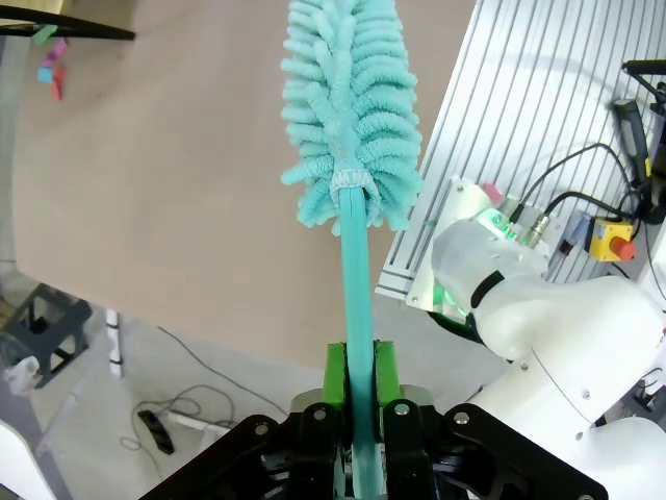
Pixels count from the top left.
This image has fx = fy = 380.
Between the spot at 221,156 and the spot at 238,331, the one closer to the camera is the spot at 221,156.
A straight line from the spot at 162,45 to the spot at 262,156 would be 0.195 m long.
The spot at 651,284 has a depth from the camera of 0.541 m.
In camera coordinates, the spot at 141,406 has a depth of 1.768 m.
Of the spot at 66,220 and the spot at 162,45, the lower depth value goes to the spot at 162,45.
Relative to the camera, the spot at 262,156 sits at a depth of 0.436 m.
The estimated distance from the spot at 651,284 to the spot at 221,156 is 0.769 m.
Measured in 3D, the distance from the spot at 238,331 to the spot at 66,220 is 0.316 m.
